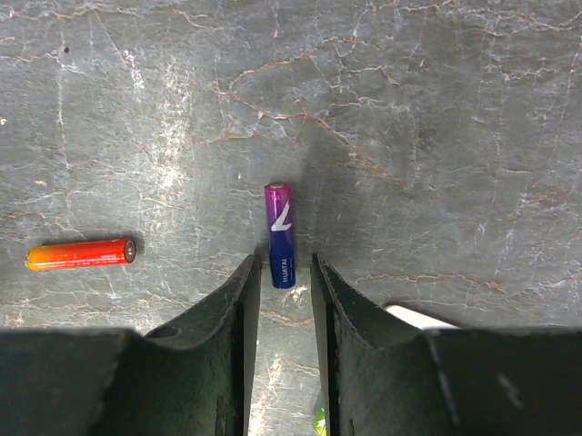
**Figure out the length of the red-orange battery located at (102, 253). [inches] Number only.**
1.8

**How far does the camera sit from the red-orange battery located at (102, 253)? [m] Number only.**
0.143

